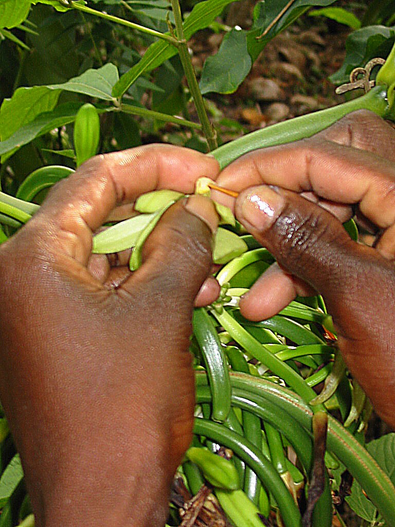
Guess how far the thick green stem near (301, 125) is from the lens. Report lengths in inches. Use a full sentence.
The range from the camera to the thick green stem near (301, 125) is 20 in.
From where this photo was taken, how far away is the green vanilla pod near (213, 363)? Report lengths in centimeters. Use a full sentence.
Looking through the camera, the green vanilla pod near (213, 363) is about 48 cm away.
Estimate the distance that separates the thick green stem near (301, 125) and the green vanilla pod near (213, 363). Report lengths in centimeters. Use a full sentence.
The distance separating the thick green stem near (301, 125) and the green vanilla pod near (213, 363) is roughly 15 cm.
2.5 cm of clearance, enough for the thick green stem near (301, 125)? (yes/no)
yes
